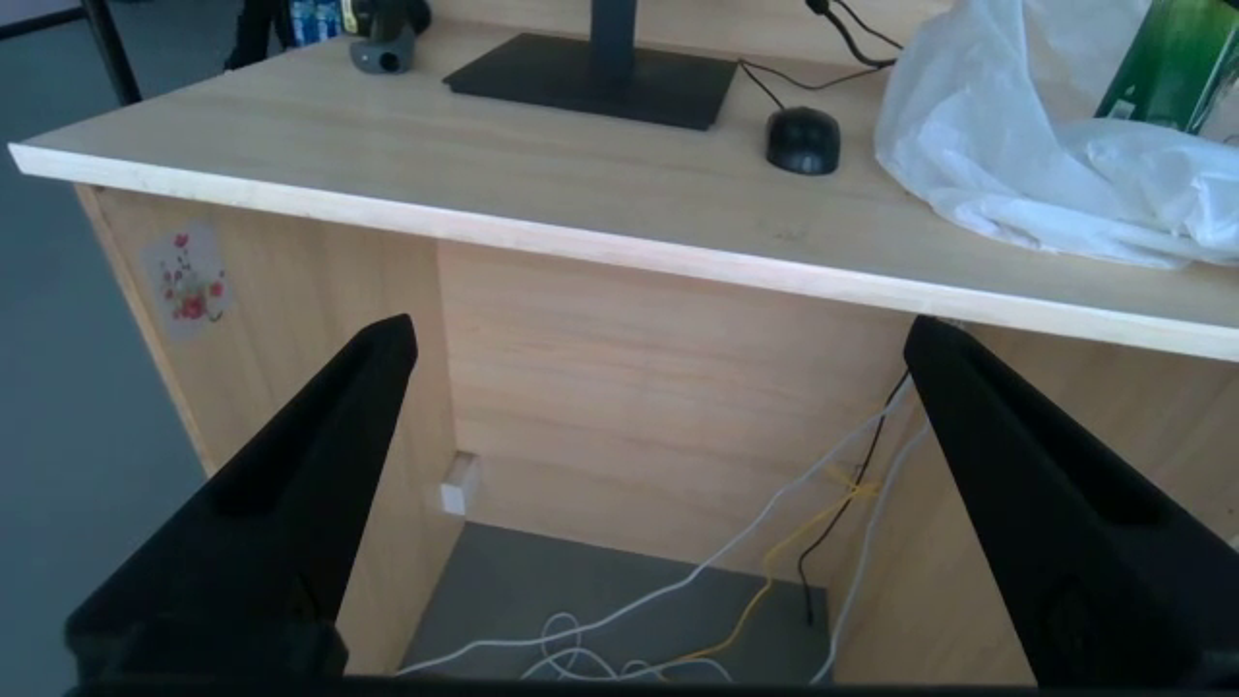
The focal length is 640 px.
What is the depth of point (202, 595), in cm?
6.7
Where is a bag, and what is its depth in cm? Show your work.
Pixel: (1056, 181)
Edge pixels: (876, 134), (1185, 134)
Apparent span = 1185 - 876 = 309 px
Physical span: about 17.7 cm
Depth = focal length * physical span / apparent span = 640 * 17.7 / 309 = 36.7 cm
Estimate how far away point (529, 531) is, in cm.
123.8
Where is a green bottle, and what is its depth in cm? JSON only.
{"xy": [1176, 76], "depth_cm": 38.7}
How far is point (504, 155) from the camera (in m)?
0.418
